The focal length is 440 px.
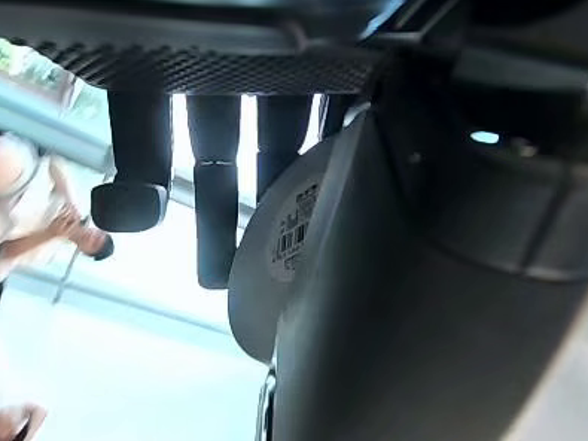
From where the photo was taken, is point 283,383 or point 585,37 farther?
point 283,383

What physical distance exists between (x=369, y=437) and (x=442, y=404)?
11 mm

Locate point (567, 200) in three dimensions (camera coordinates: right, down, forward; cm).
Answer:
(2.6, -0.2, 4.6)

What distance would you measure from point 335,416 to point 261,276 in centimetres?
5.6

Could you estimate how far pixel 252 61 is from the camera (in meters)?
0.074

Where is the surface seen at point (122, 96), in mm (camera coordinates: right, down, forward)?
(-48, -35, 120)

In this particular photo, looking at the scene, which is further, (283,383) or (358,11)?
(283,383)

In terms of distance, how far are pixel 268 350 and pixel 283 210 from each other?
3.6 cm

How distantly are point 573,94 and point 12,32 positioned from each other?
0.064 m

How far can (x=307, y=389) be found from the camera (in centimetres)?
6.4

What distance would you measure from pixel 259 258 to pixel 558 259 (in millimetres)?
75

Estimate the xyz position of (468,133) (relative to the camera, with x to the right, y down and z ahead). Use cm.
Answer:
(1.7, -0.9, 4.7)

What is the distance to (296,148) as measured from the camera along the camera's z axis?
14.4 cm

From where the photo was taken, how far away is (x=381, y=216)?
51 millimetres

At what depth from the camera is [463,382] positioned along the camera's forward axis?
0.185 feet

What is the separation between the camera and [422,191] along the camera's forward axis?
4.8cm

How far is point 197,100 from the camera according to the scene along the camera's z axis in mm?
133

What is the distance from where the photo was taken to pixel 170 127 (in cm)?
13.4

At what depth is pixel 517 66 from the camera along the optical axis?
1.91 inches

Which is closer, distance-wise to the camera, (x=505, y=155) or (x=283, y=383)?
(x=505, y=155)
